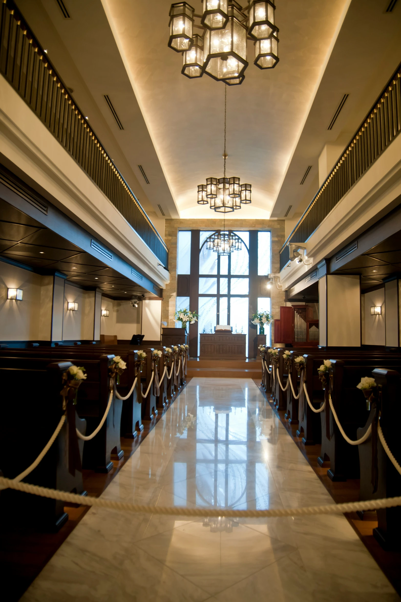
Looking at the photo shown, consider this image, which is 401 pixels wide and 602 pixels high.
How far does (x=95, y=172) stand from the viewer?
23.0 feet

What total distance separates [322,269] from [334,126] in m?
3.23

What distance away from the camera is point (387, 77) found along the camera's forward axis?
7.22 meters

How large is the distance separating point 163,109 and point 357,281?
6.18 meters

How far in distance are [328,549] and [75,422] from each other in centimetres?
174

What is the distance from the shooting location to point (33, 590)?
1.82 meters

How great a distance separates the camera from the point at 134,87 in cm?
773

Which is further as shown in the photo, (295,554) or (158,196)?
(158,196)

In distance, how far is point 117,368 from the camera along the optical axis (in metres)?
3.45

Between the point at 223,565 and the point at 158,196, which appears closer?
the point at 223,565

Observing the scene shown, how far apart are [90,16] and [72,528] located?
683 centimetres

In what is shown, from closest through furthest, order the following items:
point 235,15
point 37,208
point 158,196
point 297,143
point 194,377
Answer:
point 235,15 → point 37,208 → point 297,143 → point 194,377 → point 158,196

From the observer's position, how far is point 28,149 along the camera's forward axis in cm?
413

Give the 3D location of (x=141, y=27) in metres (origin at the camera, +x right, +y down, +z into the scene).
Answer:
(-1.05, -4.90, 6.77)

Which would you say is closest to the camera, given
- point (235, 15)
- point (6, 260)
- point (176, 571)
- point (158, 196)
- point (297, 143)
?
point (176, 571)

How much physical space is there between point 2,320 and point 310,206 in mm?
7720

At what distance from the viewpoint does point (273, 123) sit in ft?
32.0

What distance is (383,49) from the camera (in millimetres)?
6109

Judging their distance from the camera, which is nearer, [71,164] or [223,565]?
[223,565]

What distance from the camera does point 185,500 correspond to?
2.79 meters

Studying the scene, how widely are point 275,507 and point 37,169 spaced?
437 centimetres

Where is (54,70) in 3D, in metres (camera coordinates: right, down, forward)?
(-1.93, -3.06, 5.00)

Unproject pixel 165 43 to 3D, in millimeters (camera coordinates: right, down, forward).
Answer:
(-666, -4918, 7195)
